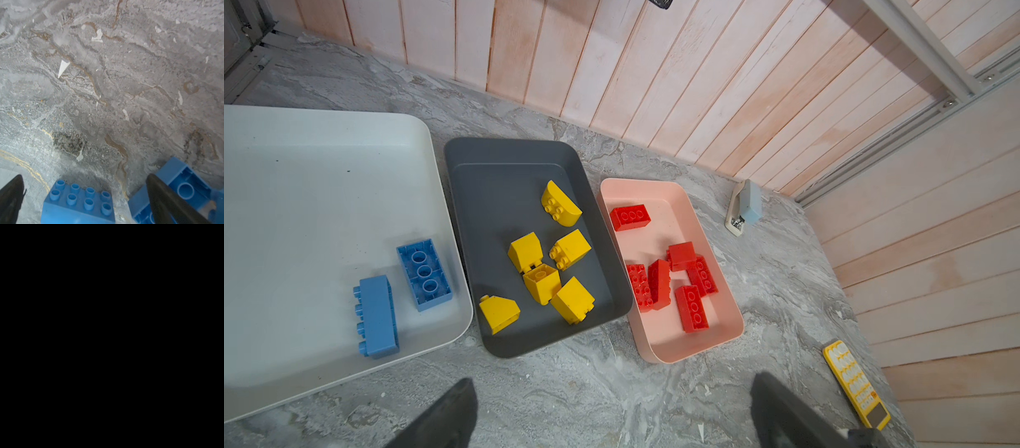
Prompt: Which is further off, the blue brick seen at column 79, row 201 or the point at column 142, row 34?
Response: The point at column 142, row 34.

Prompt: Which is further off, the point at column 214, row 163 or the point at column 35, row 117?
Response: The point at column 214, row 163.

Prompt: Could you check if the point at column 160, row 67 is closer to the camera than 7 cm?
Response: No.

